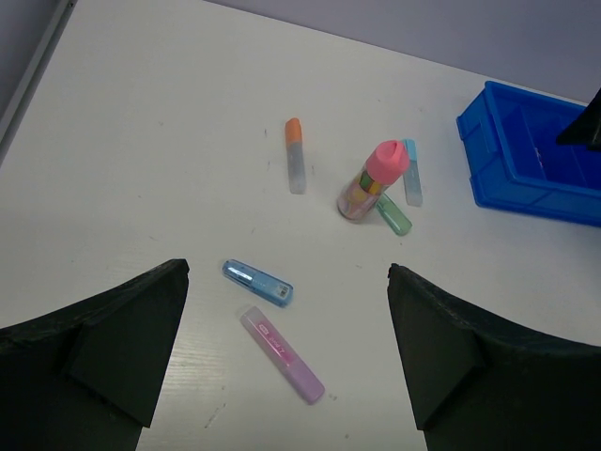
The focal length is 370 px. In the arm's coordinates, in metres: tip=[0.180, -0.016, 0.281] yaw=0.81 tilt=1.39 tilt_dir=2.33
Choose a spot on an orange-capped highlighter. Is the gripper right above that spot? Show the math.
Orange-capped highlighter: pixel (297, 180)
Going straight down, the gripper lands at: (221, 365)
Gap right in the picture ≈ 0.072 m
Gap up in the picture ≈ 0.236 m
Picture right, in the arm's axes = (cos(yaw), sin(yaw)) = (cos(0.81), sin(0.81)) = (0.689, 0.724)
Picture up, in the arm's axes = (-sin(yaw), cos(yaw)) = (-0.724, 0.689)
Move = gap right · picture right + gap up · picture up = 0.072 · (0.689, 0.724) + 0.236 · (-0.724, 0.689) = (-0.121, 0.215) m
Goal = tip + move = (0.180, -0.016) + (-0.121, 0.215) = (0.059, 0.199) m
Distance to move = √((-0.121)² + 0.215²) = 0.247 m
Lined up (within 0.02 m)? 0.247 ≥ 0.02, so no
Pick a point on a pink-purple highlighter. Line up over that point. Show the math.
Pink-purple highlighter: pixel (291, 365)
Going straight down, the gripper lands at: (221, 365)
Gap right in the picture ≈ 0.071 m
Gap up in the picture ≈ 0.001 m
Picture right, in the arm's axes = (cos(yaw), sin(yaw)) = (cos(0.81), sin(0.81)) = (0.689, 0.724)
Picture up, in the arm's axes = (-sin(yaw), cos(yaw)) = (-0.724, 0.689)
Move = gap right · picture right + gap up · picture up = 0.071 · (0.689, 0.724) + 0.001 · (-0.724, 0.689) = (0.048, 0.052) m
Goal = tip + move = (0.180, -0.016) + (0.048, 0.052) = (0.228, 0.036) m
Distance to move = √(0.048² + 0.052²) = 0.071 m
Lined up before the move (within 0.02 m)? 0.071 ≥ 0.02, so no
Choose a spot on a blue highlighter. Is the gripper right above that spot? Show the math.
Blue highlighter: pixel (274, 290)
Going straight down, the gripper lands at: (221, 365)
Gap right in the picture ≈ 0.049 m
Gap up in the picture ≈ 0.082 m
Picture right, in the arm's axes = (cos(yaw), sin(yaw)) = (cos(0.81), sin(0.81)) = (0.689, 0.724)
Picture up, in the arm's axes = (-sin(yaw), cos(yaw)) = (-0.724, 0.689)
Move = gap right · picture right + gap up · picture up = 0.049 · (0.689, 0.724) + 0.082 · (-0.724, 0.689) = (-0.026, 0.092) m
Goal = tip + move = (0.180, -0.016) + (-0.026, 0.092) = (0.154, 0.076) m
Distance to move = √((-0.026)² + 0.092²) = 0.096 m
Lined up (within 0.02 m)? 0.096 ≥ 0.02, so no
